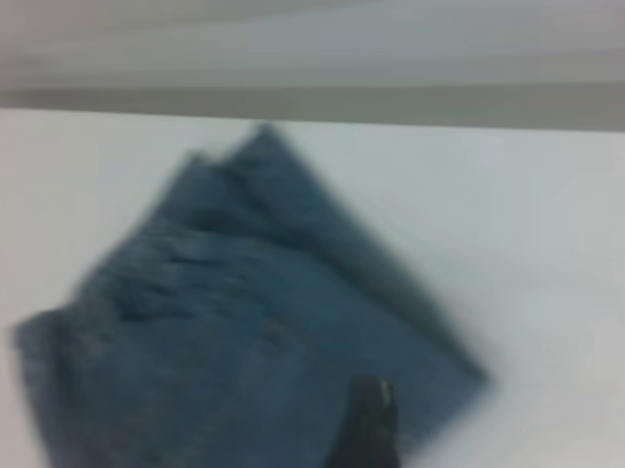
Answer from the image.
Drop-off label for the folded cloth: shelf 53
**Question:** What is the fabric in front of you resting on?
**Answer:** The dark blue fabric is lying on a white surface.

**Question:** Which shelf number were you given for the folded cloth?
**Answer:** The folded cloth should go to shelf 53.

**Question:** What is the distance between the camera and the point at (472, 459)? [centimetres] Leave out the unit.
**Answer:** 34.7

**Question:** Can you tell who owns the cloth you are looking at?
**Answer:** No, the photo can't show that.

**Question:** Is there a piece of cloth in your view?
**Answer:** Yes, there is.

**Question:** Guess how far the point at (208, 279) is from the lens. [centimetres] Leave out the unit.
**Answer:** 46.1

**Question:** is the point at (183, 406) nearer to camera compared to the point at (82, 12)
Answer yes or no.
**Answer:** yes

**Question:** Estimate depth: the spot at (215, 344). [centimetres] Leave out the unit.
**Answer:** 43.8

